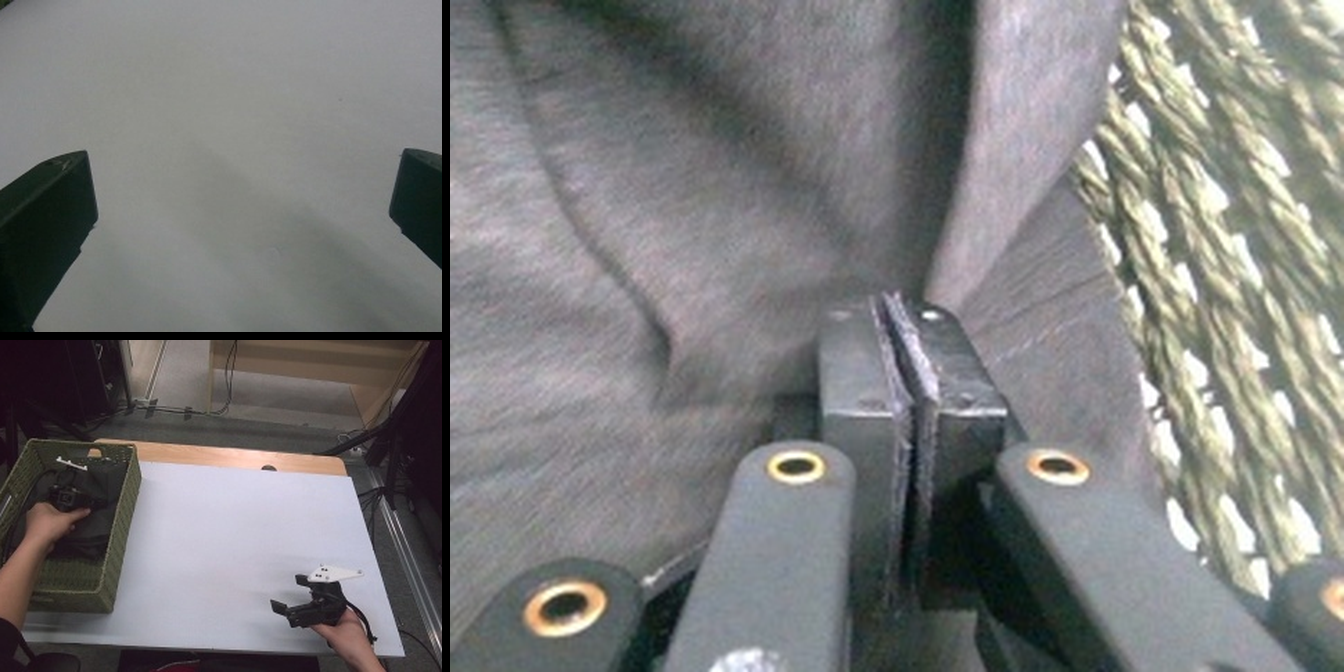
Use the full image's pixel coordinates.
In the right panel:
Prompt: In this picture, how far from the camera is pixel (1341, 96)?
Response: 100 mm

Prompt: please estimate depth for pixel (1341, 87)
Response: 99 mm

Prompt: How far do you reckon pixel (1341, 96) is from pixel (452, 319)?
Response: 135 mm

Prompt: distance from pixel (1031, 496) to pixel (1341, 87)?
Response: 71 mm

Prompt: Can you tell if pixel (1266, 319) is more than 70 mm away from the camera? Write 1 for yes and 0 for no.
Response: 1

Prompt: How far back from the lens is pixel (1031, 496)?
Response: 71 mm

